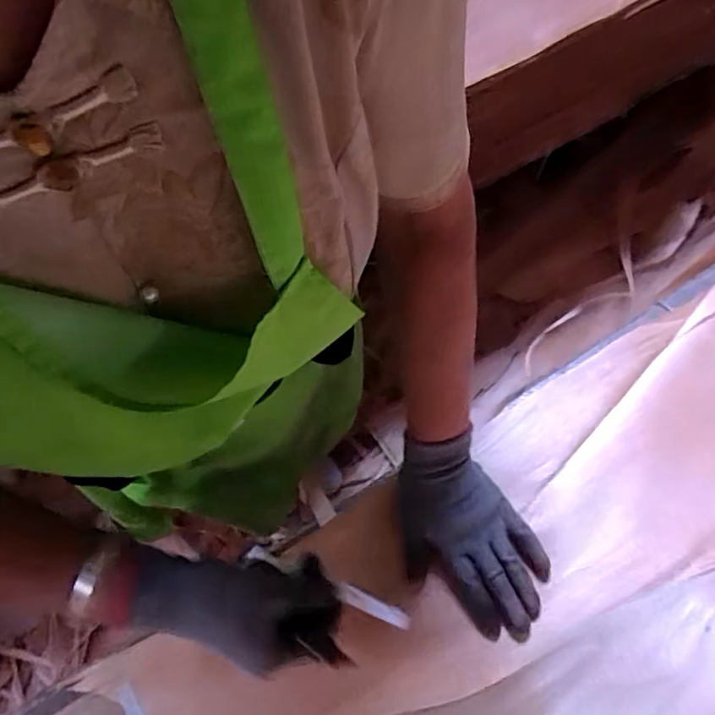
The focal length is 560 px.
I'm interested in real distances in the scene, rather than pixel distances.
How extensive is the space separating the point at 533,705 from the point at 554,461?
210mm

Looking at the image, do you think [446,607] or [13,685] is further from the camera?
[13,685]

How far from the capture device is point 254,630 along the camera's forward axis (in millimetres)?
378

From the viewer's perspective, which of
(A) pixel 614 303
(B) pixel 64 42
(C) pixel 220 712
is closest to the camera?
(B) pixel 64 42

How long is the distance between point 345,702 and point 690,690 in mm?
288

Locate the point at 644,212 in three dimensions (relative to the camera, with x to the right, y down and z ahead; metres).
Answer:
(0.827, -0.418, 1.604)

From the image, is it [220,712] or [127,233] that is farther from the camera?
[220,712]

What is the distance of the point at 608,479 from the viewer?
1.782 ft

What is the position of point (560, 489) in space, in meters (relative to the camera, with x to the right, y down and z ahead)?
(0.196, 0.128, 0.537)

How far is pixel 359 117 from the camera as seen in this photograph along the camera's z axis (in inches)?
10.47

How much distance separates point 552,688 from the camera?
0.464m

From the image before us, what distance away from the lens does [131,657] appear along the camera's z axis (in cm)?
47.5

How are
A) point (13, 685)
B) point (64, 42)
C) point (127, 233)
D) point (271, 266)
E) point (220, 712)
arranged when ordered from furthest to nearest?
1. point (13, 685)
2. point (220, 712)
3. point (271, 266)
4. point (127, 233)
5. point (64, 42)

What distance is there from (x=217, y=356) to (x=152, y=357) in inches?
1.46

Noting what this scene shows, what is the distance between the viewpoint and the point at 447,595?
1.620 feet

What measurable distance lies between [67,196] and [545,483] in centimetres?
47.4

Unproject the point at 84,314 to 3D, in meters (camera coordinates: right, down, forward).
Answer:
(-0.122, -0.019, 0.249)

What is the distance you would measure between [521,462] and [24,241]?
0.462 meters

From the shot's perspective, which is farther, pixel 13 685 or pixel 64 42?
pixel 13 685

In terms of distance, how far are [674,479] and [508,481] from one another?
157 millimetres

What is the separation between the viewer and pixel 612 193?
1599mm

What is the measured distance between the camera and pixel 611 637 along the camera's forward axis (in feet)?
1.573

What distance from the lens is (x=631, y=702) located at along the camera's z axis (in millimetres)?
461
